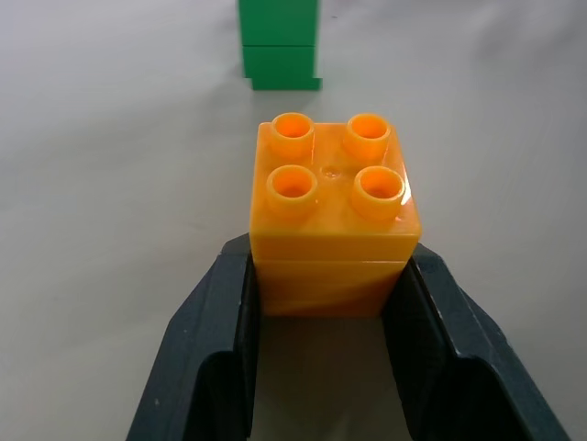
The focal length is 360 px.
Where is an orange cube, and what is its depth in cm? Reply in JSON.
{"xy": [332, 214], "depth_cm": 7.1}
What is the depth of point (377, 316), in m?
0.084
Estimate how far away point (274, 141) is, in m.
0.081
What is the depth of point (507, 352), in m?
0.060
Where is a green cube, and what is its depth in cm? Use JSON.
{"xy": [280, 40], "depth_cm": 14.2}
